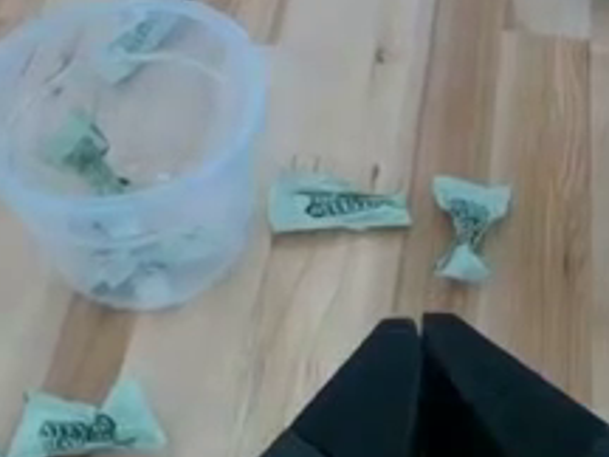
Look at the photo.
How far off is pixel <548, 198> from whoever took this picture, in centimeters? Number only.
38.6
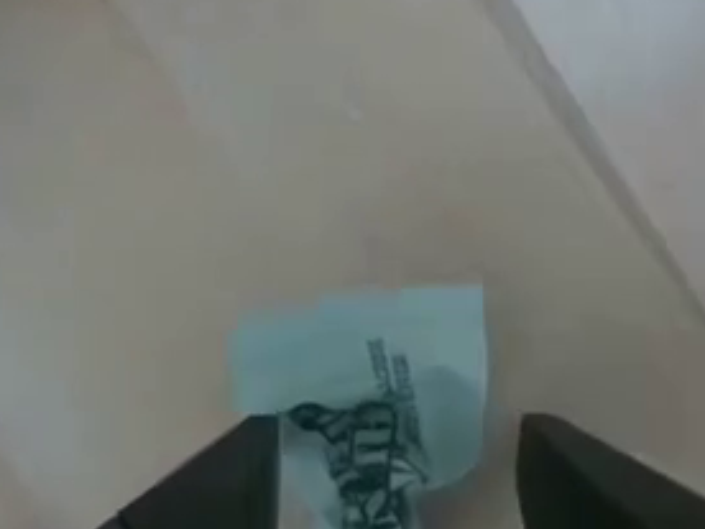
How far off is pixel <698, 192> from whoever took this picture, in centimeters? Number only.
10.4
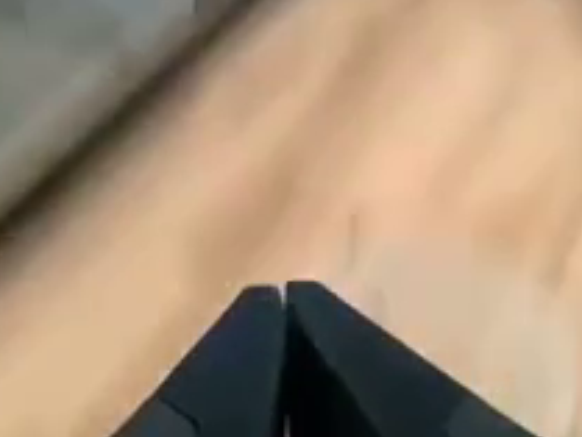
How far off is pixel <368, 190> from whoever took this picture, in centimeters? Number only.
51.5
